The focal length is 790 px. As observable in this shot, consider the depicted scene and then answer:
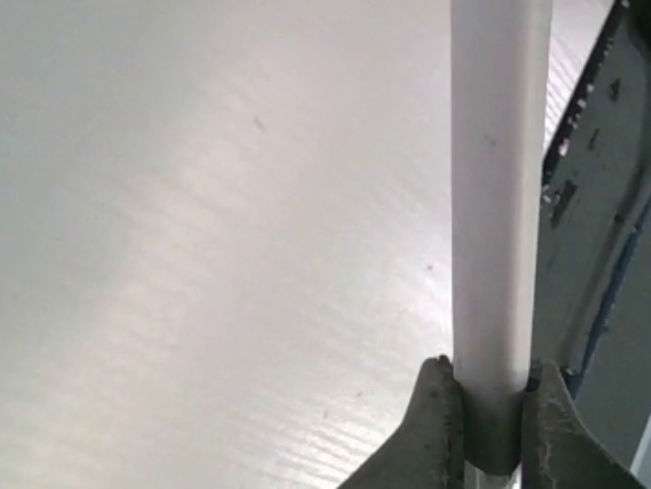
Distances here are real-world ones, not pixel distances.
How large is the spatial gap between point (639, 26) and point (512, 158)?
0.24 m

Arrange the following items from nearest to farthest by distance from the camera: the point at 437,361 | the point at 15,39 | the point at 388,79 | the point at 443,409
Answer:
the point at 443,409
the point at 437,361
the point at 15,39
the point at 388,79

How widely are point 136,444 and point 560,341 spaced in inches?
6.36

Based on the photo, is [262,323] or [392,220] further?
[392,220]

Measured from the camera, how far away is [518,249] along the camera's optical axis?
10.8cm

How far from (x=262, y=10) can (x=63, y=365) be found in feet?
0.32

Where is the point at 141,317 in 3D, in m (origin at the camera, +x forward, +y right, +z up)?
(0.203, -0.042, -0.018)

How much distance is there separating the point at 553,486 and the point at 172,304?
14.0 cm

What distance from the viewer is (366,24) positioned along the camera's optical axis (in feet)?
0.75

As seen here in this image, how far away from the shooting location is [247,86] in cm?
21.2

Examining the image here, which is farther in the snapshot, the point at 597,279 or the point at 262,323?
the point at 597,279

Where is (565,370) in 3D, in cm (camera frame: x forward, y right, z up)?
(29.5, 9.4, -4.9)

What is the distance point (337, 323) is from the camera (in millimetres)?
235

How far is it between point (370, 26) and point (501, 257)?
139mm

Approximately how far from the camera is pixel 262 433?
0.23 metres

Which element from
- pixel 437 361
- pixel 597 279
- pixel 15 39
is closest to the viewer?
pixel 437 361

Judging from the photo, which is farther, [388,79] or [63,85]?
[388,79]

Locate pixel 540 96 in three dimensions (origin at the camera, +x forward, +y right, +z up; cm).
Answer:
(9.6, 2.7, 1.9)

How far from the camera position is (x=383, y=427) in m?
0.25

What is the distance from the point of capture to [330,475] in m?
0.24

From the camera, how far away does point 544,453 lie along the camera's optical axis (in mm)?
91

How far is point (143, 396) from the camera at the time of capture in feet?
0.67
